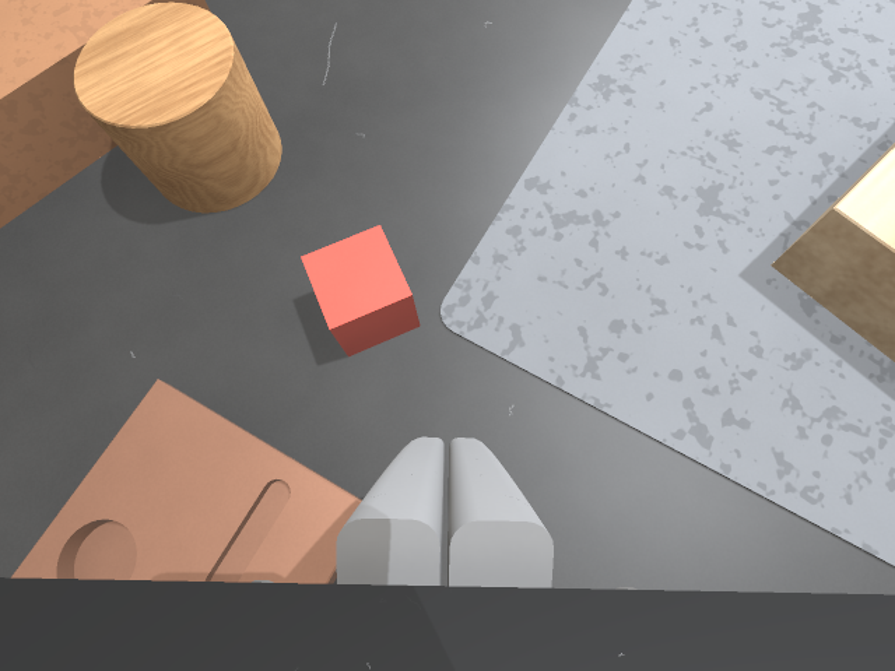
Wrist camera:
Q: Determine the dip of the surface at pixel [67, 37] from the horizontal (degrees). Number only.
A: 0
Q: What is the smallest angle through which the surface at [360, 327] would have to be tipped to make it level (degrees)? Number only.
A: 90
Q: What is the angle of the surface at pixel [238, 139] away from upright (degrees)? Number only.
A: 0
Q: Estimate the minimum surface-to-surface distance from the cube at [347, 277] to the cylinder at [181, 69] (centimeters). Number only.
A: 5
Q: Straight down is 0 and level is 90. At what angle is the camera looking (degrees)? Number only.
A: 20
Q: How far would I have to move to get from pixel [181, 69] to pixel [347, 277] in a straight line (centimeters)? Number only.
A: 8
